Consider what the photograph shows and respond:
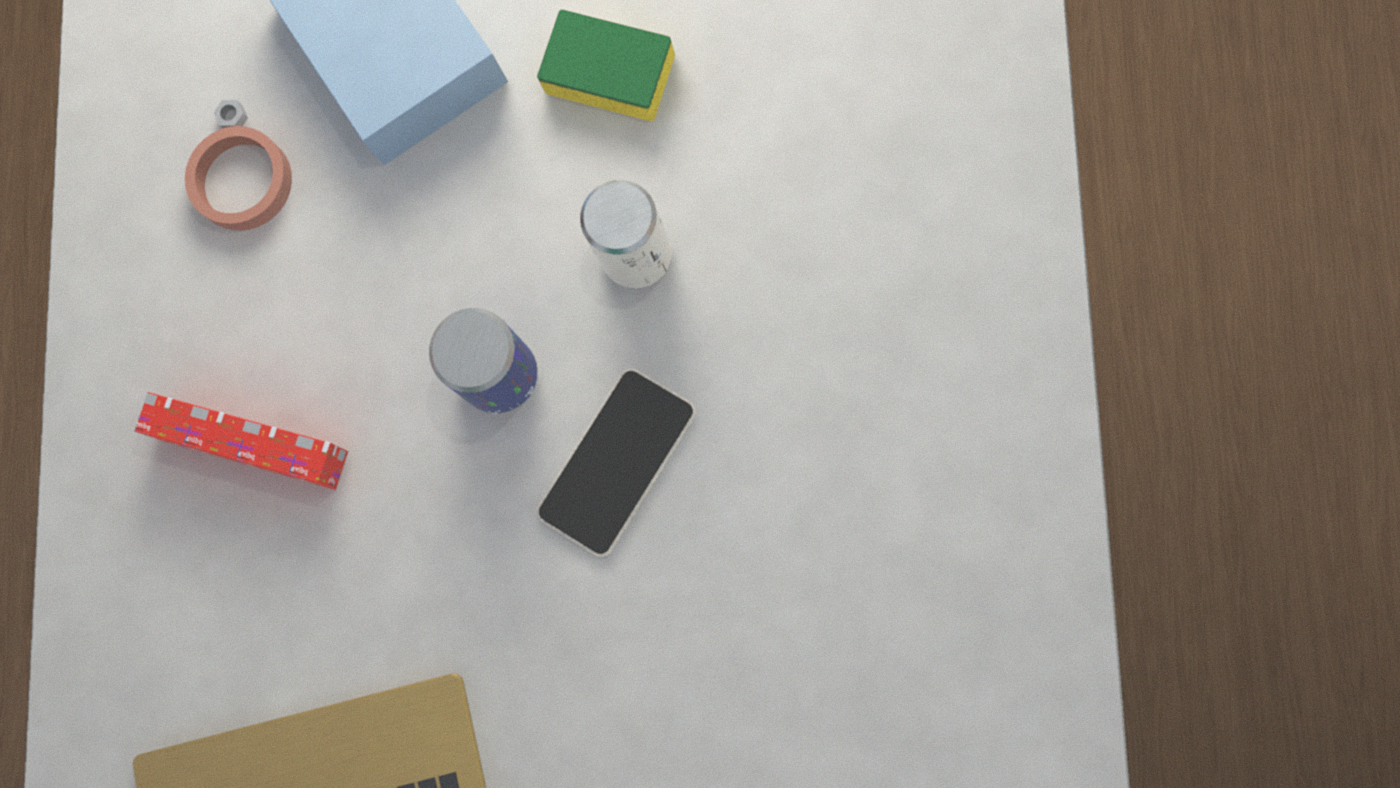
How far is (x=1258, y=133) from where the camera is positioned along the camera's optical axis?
2.277m

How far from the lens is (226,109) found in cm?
150.1

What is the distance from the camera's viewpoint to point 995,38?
1446 millimetres

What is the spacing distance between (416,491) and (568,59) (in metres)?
0.421

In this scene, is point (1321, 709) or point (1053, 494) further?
point (1321, 709)

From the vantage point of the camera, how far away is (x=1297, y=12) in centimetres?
230.6

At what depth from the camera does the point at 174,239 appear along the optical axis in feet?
4.878

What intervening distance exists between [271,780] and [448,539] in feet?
0.849

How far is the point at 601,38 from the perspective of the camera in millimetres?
1441

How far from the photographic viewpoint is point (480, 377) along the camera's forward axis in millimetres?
1318

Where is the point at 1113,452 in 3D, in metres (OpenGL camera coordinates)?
(0.586, -0.083, -2.211)

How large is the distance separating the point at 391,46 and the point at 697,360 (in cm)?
40.2

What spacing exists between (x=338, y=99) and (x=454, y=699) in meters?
0.552

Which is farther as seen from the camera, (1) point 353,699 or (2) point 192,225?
(2) point 192,225

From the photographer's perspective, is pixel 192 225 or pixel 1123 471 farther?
pixel 1123 471

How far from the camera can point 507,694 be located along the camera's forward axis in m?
1.376

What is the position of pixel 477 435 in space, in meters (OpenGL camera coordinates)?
(-0.203, -0.038, -1.423)
